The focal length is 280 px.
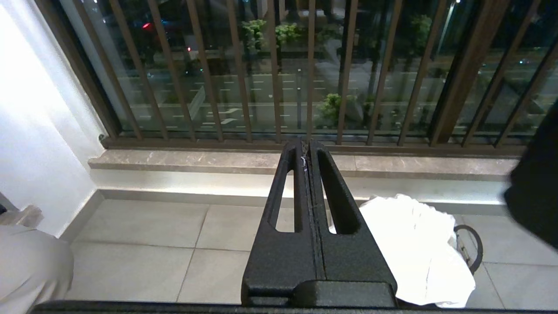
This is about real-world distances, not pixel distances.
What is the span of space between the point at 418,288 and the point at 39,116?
1.48 meters

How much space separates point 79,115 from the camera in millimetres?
1185

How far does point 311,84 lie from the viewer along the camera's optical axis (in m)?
1.06

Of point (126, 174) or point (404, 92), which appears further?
point (126, 174)

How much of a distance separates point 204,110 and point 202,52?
10.27 inches

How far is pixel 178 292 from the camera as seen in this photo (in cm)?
111.0

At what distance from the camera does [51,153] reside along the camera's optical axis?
3.900 feet

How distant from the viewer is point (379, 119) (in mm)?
1158

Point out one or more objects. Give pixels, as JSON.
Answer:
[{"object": "basket", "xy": [468, 244]}]

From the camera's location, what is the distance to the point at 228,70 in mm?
1055

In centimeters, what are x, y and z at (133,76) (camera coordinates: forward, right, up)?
(112.0, -58.3, 32.0)

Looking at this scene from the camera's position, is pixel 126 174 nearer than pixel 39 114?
No

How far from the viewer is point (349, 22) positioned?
0.90m

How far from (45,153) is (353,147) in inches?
50.43

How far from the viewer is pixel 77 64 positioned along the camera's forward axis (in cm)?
110.7

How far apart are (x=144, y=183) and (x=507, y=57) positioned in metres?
1.55

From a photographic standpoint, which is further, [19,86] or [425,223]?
[19,86]

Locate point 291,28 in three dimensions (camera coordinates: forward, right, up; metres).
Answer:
(0.937, 0.036, 0.425)
